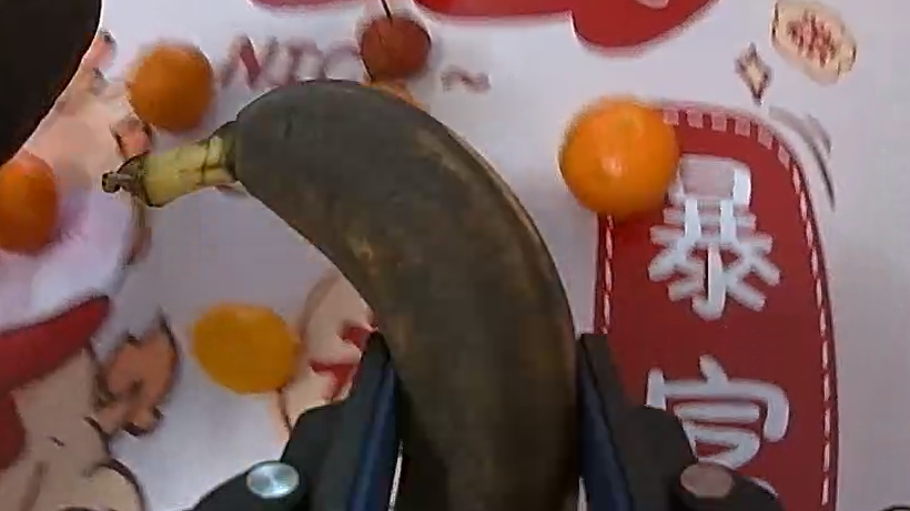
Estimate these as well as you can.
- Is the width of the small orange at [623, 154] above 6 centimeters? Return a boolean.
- False
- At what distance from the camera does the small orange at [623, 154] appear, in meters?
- 0.245 meters
